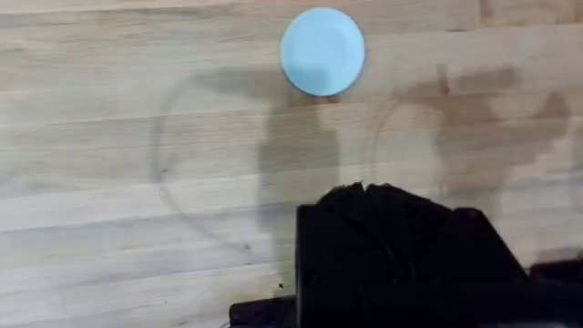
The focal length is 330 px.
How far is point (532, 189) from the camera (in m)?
0.526
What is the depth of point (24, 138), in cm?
43.9
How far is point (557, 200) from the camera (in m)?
0.534
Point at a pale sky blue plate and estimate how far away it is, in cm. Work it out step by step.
Location: (322, 41)
Edges: (281, 51), (364, 51)
Apparent size = 364 - 281 = 83 px
Physical size ≈ 11.6 cm
Distance from the camera = focal length · physical size / apparent size = 330 · 11.6 / 83 = 46.1 cm
